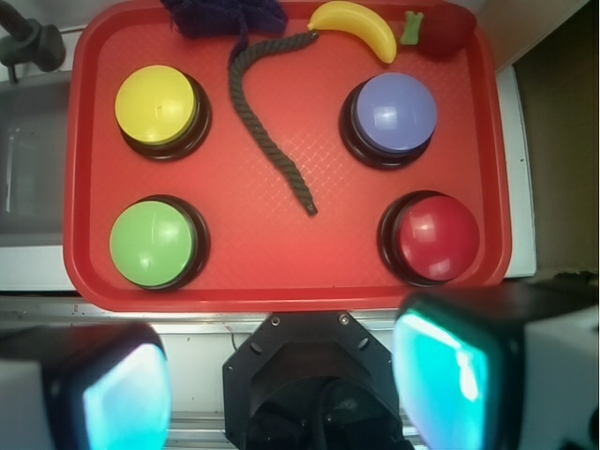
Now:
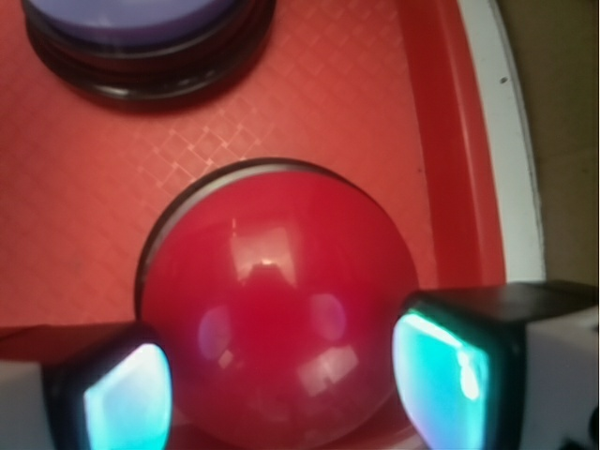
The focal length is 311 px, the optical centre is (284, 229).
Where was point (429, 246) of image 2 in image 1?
[481, 229]
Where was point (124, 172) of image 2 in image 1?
[370, 191]
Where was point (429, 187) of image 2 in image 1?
[483, 205]
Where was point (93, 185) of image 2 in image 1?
[359, 195]
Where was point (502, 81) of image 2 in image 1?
[521, 160]
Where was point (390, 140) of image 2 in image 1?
[468, 185]
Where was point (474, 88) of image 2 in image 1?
[504, 169]
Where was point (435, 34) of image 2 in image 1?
[490, 146]
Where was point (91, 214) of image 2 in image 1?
[358, 205]
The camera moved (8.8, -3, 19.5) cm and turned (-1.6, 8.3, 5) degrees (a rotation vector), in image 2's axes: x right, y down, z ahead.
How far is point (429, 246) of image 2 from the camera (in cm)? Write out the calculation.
Same point in image 1: (481, 229)
Lens distortion: too large to triangulate
Estimated depth ≈ 12.0 cm
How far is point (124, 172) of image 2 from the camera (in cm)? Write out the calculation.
Same point in image 1: (370, 191)
Lens distortion: small
With the camera's turn undone = (370, 191) rotated by (1.6, -8.3, -5) degrees = (319, 178)
Shift in x = 319 - 124 = 195 px
Pixels from centre = 319 - 284 = 35 px
Depth = (focal length · move right - pixels from centre · move ahead) / shift = (311 · 8.8 - 35 · 19.5) / 195 = (2736.8 - 682.5) / 195 = 2054.3 / 195 = 10.5 cm
